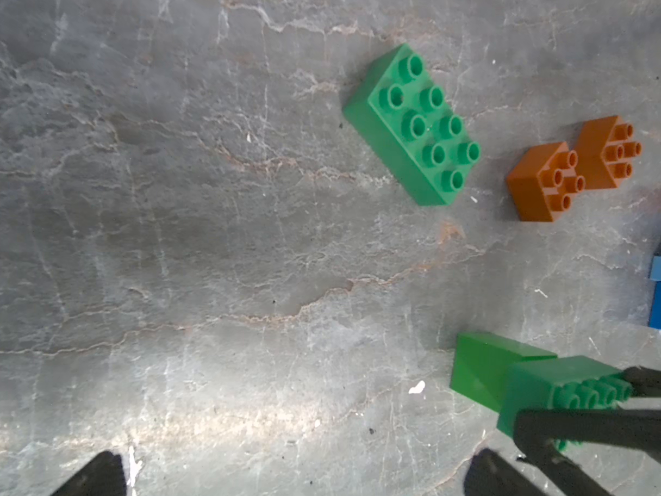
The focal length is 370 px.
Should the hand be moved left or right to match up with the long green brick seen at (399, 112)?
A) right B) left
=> A
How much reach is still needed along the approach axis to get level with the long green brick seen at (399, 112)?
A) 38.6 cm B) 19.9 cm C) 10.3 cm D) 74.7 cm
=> C
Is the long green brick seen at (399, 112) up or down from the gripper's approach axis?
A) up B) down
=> A
